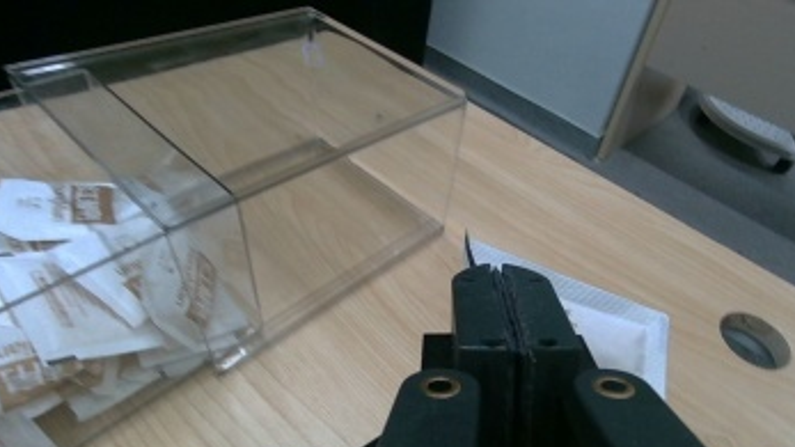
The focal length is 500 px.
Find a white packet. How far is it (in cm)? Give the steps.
Pixel: (69, 326)
Edges: (39, 352), (82, 287)
Size in the image = √((82 - 39)² + (352 - 287)²) = 78 px
Actual size ≈ 3.1 cm
Distance from the camera = focal length × actual size / size in the image = 500 × 3.1 / 78 = 19.9 cm
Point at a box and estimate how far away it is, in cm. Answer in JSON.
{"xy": [209, 244], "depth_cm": 21.5}
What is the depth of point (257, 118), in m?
0.377
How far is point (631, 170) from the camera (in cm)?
158.6
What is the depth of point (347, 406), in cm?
27.2
